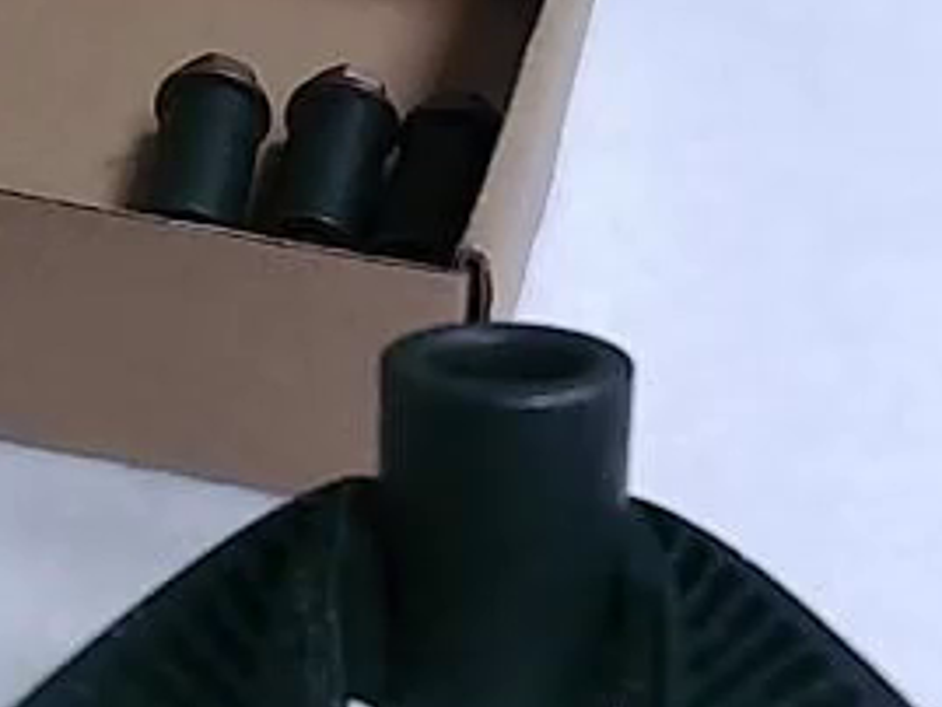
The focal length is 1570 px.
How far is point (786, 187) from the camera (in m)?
0.325
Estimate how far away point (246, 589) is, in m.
0.119
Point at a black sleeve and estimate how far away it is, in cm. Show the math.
Position in the image: (502, 481)
Endpoints: (387, 574), (635, 593)
Size in the image = sqrt((635 - 387)**2 + (593 - 574)**2) = 249 px
Real size ~ 2.0 cm
Distance = focal length * real size / size in the image = 1570 * 2.0 / 249 = 12.6 cm
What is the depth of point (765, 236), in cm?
31.3
